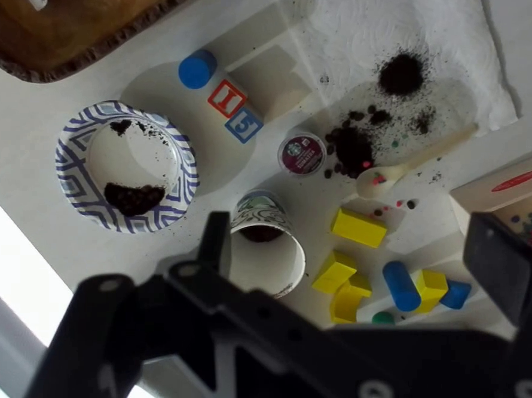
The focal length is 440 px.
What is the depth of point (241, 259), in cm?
47.6
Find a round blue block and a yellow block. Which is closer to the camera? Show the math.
Round blue block: pixel (199, 64), depth ≈ 39.6 cm
Yellow block: pixel (353, 227), depth ≈ 50.9 cm
Comparison: 39.6 < 50.9
Closer: round blue block
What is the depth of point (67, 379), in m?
0.080
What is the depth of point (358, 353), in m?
0.079
